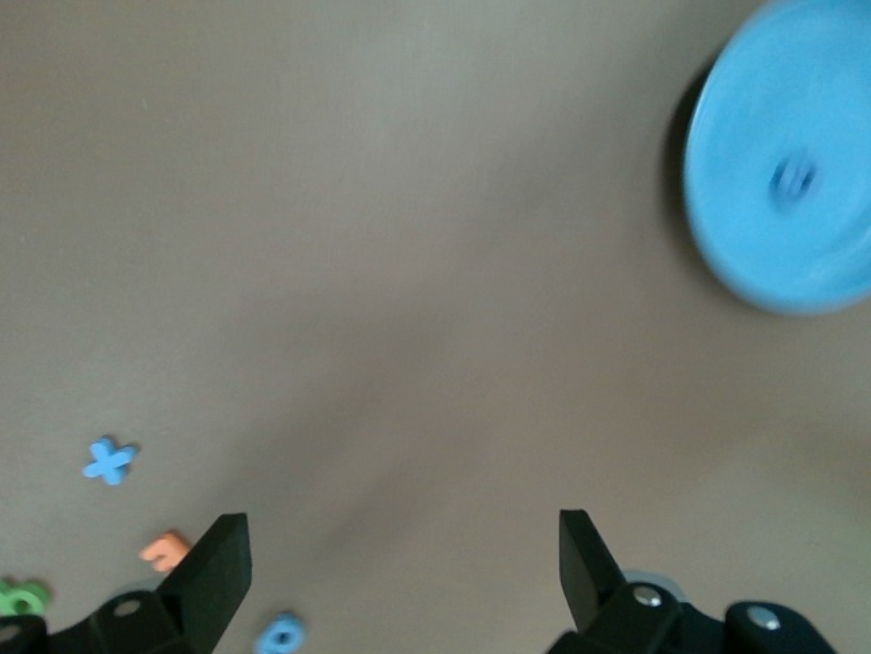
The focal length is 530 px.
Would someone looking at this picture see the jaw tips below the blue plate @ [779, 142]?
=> yes
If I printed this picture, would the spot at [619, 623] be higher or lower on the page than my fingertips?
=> lower
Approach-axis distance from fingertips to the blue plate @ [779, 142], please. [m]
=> 0.202 meters
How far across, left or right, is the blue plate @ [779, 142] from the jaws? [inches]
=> 9.4 inches right
